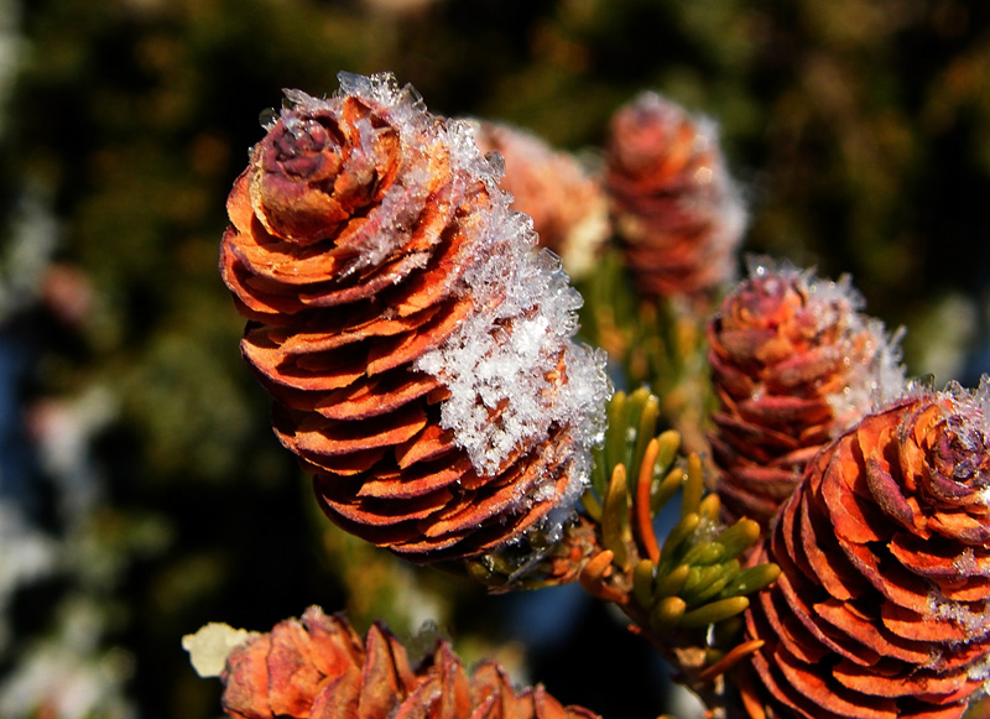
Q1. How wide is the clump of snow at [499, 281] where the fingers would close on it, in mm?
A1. Approximately 13 mm.

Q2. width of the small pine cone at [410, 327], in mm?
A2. I'd say 23 mm.

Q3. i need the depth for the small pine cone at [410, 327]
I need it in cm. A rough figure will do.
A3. The small pine cone at [410, 327] sits about 9 cm away.

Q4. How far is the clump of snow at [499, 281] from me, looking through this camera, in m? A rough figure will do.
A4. Estimated at 0.09 m.

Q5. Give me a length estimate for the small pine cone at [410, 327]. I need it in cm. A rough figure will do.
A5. 4 cm.

